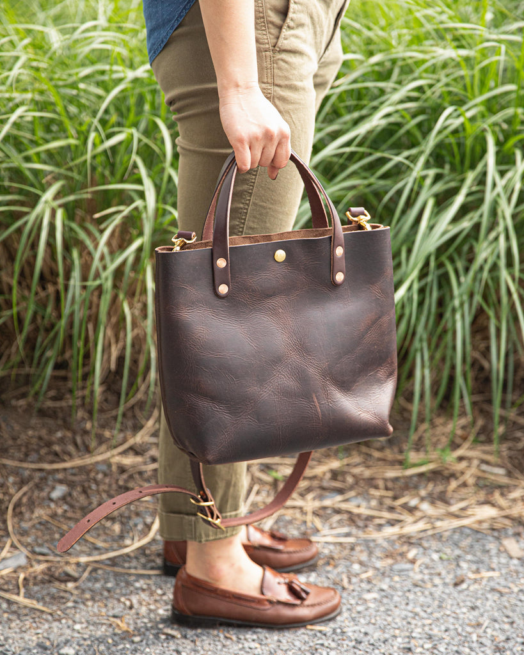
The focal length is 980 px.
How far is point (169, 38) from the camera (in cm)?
136.0
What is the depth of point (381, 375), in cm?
139.8
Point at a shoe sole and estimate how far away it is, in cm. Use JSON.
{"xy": [240, 623], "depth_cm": 153.1}
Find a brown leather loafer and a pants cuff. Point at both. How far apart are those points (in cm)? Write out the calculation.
Brown leather loafer: at (253, 608), depth: about 152.3 cm
Pants cuff: at (192, 528), depth: about 152.2 cm
Gap in the image plane: about 15.7 cm
Depth gap = 152.3 - 152.2 = 0.1 cm
Total distance = sqrt(gap in the image plane^2 + depth gap^2) = sqrt(15.7^2 + 0.1^2) = 15.7 cm
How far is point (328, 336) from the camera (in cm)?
134.3
